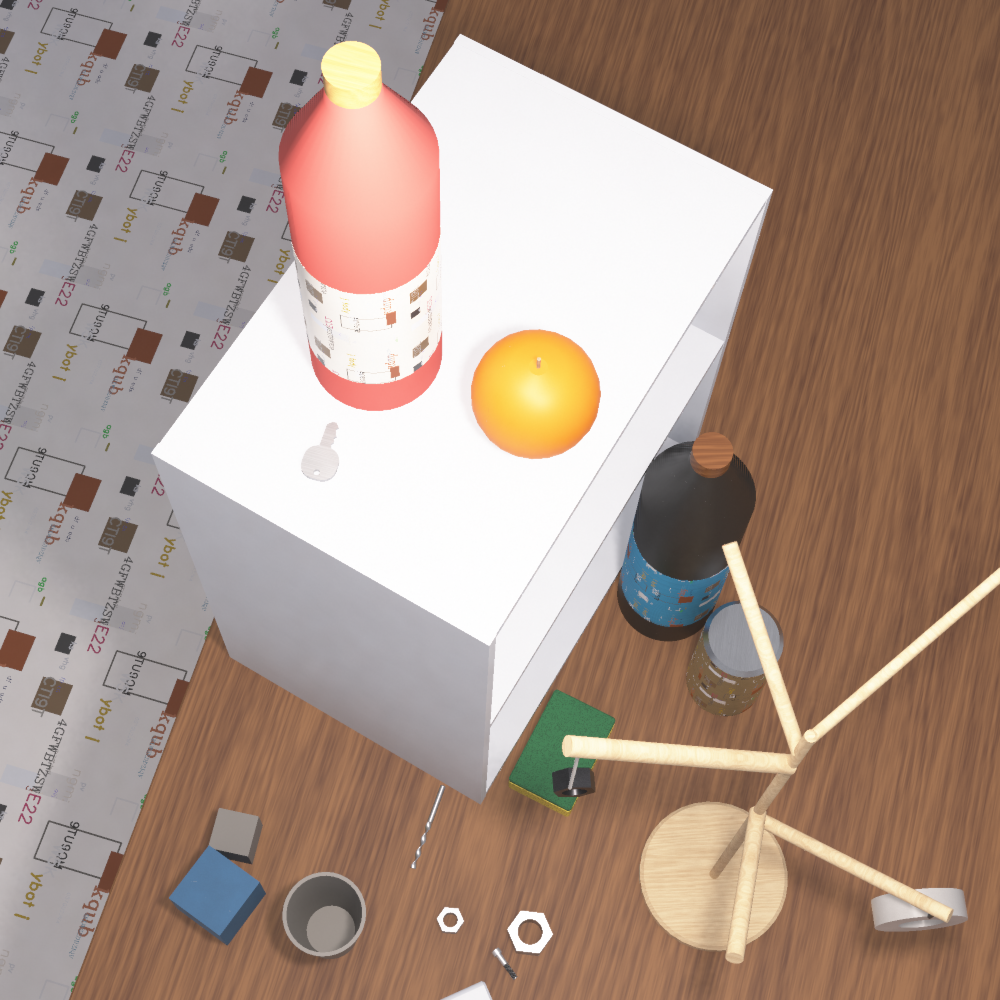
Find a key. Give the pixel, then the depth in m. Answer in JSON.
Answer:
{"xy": [322, 457], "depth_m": 1.143}

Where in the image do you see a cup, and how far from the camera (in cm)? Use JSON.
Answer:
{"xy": [324, 915], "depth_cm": 145.4}

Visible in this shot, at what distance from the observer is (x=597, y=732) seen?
149.5 centimetres

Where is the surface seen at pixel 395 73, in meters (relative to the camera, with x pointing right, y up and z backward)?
(-0.159, 0.649, -2.681)

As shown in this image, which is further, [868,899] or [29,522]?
[29,522]

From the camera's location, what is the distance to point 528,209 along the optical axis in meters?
1.223

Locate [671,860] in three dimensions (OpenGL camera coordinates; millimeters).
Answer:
(143, -300, -1469)

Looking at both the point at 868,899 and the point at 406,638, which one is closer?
the point at 406,638

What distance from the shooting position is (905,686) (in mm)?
1547

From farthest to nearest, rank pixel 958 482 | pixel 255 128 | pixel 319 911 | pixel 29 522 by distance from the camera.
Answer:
pixel 255 128 > pixel 29 522 > pixel 958 482 > pixel 319 911

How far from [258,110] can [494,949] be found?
1579mm

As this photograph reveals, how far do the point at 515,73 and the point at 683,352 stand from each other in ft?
0.915

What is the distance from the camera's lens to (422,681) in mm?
1259

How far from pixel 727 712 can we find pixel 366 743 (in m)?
0.312

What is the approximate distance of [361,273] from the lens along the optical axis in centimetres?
99.5

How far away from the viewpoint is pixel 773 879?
4.804ft

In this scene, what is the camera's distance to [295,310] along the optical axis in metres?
1.188

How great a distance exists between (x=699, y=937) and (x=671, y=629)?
0.260m

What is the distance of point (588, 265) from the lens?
1207 millimetres
